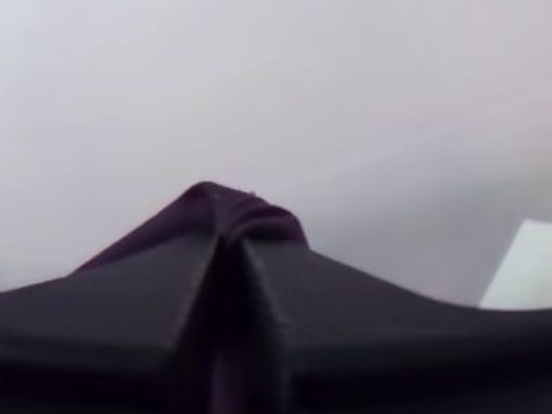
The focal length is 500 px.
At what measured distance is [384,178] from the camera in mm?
594

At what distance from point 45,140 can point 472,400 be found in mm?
664

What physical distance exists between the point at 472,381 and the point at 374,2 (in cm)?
50.5

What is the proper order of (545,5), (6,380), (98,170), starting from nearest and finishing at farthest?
(6,380) < (545,5) < (98,170)

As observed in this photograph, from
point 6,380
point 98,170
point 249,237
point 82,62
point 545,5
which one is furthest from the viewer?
point 98,170

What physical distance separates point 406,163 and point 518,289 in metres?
0.224

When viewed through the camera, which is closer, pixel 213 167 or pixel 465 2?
pixel 465 2

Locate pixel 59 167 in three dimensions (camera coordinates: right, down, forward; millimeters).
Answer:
(-295, -47, 632)

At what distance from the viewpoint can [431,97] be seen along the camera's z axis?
0.534 m

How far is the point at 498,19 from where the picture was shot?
18.80 inches

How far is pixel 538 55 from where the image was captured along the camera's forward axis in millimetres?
493

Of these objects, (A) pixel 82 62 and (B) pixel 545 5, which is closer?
(B) pixel 545 5

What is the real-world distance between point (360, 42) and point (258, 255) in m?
0.477

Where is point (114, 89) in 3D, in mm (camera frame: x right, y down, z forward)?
(-196, -139, 565)

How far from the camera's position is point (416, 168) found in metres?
0.583

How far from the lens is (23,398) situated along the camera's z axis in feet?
0.131

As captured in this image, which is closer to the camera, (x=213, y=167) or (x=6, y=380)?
(x=6, y=380)

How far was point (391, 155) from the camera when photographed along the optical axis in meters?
0.577

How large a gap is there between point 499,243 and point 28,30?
0.677 m

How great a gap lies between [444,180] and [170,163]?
343 millimetres

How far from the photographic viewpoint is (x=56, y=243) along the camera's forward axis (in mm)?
708

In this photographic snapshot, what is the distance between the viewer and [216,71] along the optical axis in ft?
1.777

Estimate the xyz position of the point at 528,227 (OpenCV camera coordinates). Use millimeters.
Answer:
(258, 32, 463)
